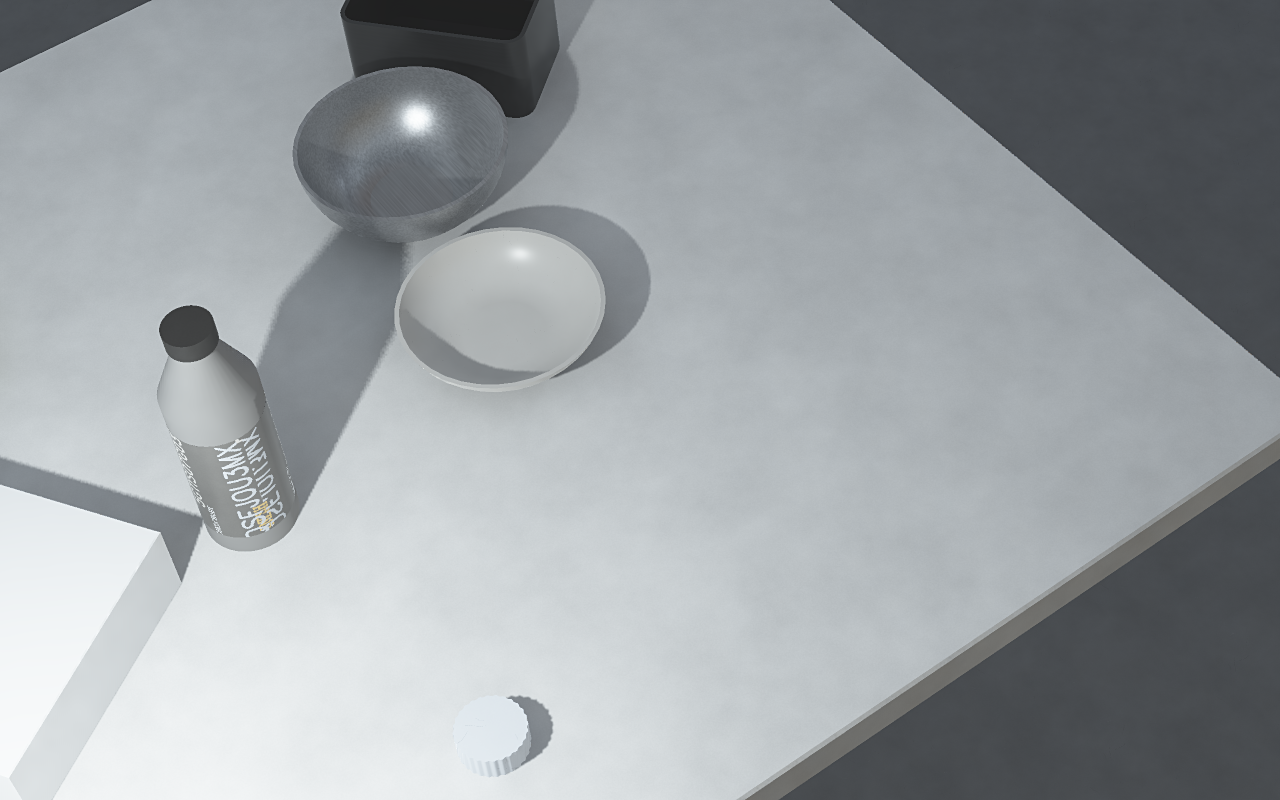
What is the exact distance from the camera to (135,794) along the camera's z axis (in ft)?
3.901

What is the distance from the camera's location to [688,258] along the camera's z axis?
1.410m

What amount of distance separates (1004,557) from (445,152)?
1.602 feet

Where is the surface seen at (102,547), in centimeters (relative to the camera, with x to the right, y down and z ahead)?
(-30.8, 8.4, 122.8)

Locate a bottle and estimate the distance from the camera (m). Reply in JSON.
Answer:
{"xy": [224, 434], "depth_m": 1.199}

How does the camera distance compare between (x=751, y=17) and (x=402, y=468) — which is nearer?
(x=402, y=468)

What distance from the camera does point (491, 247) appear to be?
1.397m

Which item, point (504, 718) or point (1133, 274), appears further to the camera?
point (1133, 274)

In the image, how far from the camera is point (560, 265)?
1389 mm

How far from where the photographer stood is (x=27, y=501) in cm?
125.1

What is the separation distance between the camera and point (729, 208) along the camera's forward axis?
1.436 meters

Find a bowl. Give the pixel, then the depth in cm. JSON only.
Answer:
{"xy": [402, 152], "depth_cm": 147.8}

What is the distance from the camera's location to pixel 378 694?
4.000 ft

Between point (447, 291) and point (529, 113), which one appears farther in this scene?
point (529, 113)

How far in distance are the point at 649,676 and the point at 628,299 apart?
28.4 cm

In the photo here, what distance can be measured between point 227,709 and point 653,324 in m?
0.367

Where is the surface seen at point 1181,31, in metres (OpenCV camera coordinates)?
(0.617, -0.420, 2.442)

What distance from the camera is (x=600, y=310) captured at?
1.345m

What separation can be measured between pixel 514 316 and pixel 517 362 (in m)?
0.039
